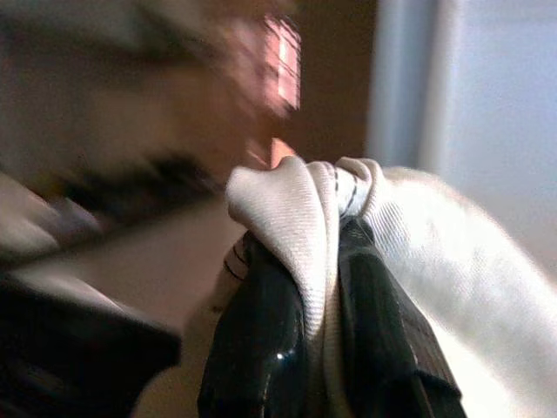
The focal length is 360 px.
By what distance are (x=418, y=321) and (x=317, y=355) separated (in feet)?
0.062

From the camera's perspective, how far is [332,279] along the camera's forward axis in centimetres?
6.9

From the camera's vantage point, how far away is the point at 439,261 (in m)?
0.100

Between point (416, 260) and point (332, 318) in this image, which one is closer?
point (332, 318)

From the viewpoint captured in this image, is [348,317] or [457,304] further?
[457,304]

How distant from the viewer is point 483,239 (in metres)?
0.103

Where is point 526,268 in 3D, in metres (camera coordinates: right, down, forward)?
(0.073, 0.018, 0.105)

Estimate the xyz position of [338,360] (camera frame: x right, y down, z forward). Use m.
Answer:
(0.010, 0.027, 0.063)

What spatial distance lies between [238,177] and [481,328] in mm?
81

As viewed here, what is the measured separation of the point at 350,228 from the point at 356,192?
0.49 inches

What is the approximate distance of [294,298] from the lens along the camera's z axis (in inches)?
2.50

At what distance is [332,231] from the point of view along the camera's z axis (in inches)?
3.05

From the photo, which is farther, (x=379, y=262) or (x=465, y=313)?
(x=465, y=313)

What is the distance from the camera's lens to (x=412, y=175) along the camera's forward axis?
110 mm

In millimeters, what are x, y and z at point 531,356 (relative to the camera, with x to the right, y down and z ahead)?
(73, 43, 103)

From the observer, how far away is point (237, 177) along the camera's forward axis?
0.094 m

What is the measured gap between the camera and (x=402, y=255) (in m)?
0.097

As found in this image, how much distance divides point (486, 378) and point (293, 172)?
0.261 feet

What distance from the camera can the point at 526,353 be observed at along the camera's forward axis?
102 mm
